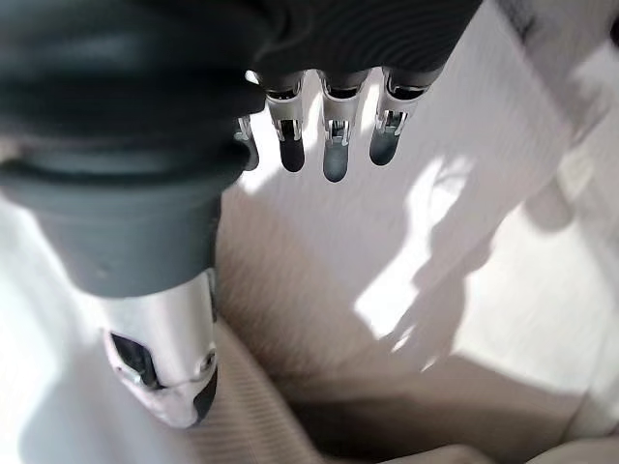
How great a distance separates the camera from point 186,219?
0.07m

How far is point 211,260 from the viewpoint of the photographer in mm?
99

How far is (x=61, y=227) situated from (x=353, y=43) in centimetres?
7.6

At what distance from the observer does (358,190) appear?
323mm

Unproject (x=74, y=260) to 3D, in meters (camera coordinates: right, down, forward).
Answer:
(-0.049, 0.003, 0.069)

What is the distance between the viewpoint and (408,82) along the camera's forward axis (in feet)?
0.44

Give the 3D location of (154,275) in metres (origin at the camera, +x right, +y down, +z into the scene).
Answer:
(-0.035, 0.007, 0.076)

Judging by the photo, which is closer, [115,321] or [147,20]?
[147,20]

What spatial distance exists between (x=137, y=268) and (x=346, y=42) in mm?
73

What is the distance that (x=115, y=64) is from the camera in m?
0.05

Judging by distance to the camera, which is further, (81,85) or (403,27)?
(403,27)

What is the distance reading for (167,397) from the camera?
0.11m

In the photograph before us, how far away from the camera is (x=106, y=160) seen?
0.05 m

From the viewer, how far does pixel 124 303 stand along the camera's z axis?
0.266 ft

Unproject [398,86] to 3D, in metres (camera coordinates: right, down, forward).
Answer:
(0.048, -0.074, 0.142)

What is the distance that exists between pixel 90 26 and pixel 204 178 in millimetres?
30

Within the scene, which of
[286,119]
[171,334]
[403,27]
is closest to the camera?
[403,27]

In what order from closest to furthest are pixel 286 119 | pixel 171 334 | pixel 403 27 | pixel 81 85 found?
pixel 81 85 < pixel 403 27 < pixel 171 334 < pixel 286 119

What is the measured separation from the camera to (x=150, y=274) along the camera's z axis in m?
0.07

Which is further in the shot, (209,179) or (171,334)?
(171,334)

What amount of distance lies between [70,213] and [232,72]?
42 mm

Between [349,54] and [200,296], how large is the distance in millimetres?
81
